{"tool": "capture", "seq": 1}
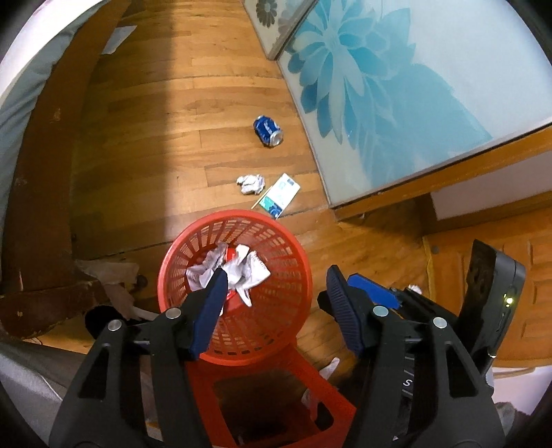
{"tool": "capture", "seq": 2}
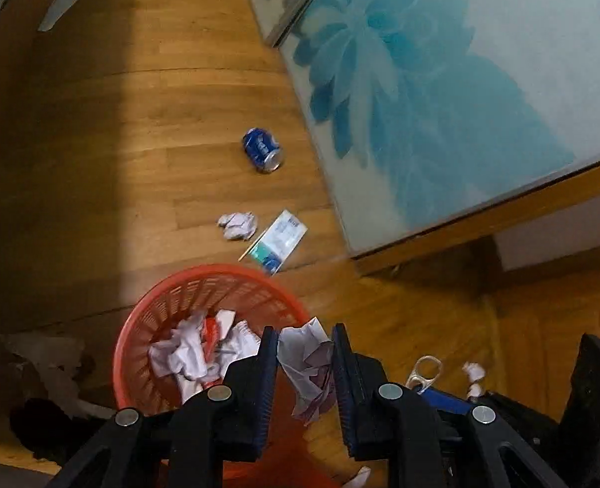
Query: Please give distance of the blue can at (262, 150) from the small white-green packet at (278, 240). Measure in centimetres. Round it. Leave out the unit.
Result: 22
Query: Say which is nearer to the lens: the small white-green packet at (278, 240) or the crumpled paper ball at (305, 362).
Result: crumpled paper ball
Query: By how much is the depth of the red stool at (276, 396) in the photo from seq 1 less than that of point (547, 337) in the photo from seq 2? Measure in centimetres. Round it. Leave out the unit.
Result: 27
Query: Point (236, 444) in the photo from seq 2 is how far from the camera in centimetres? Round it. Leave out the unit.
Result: 6
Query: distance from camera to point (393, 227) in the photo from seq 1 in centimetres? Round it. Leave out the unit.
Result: 89
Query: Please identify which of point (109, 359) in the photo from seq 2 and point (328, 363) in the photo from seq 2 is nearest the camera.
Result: point (328, 363) in the photo from seq 2
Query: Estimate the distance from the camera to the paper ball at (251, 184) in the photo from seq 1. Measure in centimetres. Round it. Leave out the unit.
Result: 62
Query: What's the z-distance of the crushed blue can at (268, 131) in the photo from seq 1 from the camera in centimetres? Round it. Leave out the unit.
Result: 65
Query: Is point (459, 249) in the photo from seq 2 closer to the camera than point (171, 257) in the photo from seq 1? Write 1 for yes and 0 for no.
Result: 0
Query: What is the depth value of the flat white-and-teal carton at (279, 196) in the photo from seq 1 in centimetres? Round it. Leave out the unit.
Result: 68
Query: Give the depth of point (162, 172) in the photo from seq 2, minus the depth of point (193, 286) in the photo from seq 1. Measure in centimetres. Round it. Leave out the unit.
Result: 12
